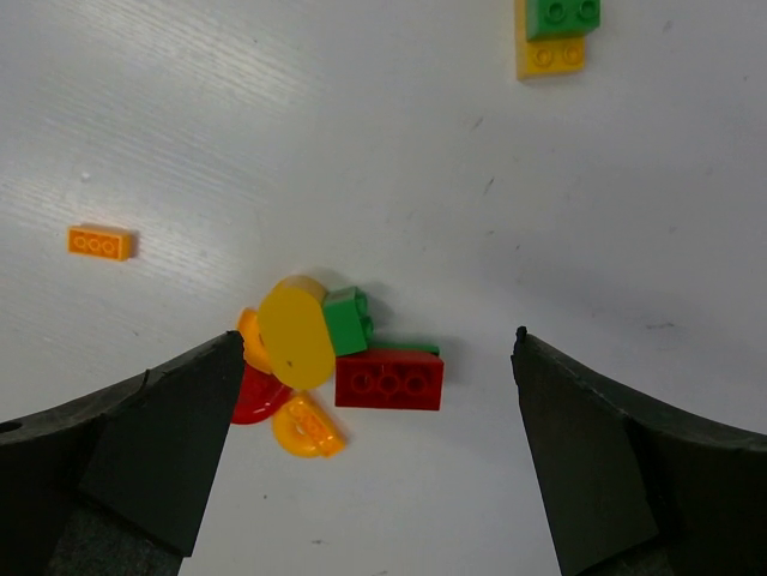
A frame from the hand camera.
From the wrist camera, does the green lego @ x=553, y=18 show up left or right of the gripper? Right.
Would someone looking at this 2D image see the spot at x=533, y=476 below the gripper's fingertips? Yes.
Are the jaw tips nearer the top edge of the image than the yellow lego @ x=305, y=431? Yes.
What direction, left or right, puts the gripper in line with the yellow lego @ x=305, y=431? Left.
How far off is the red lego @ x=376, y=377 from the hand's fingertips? 5.4 inches.
